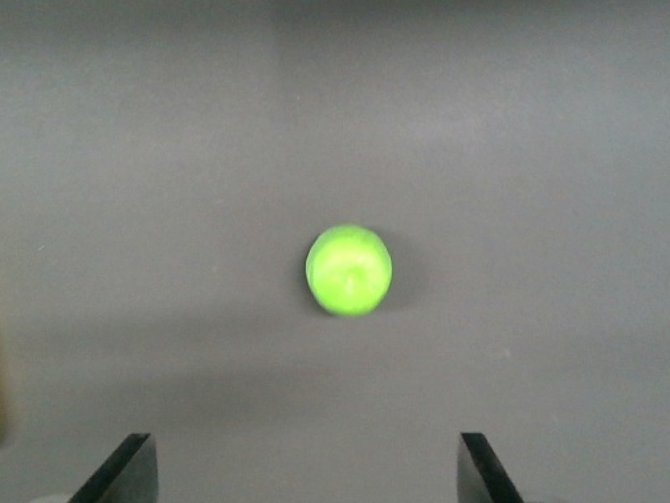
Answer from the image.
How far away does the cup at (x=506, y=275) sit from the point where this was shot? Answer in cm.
Not visible.

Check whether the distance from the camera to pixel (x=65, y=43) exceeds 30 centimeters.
Yes.

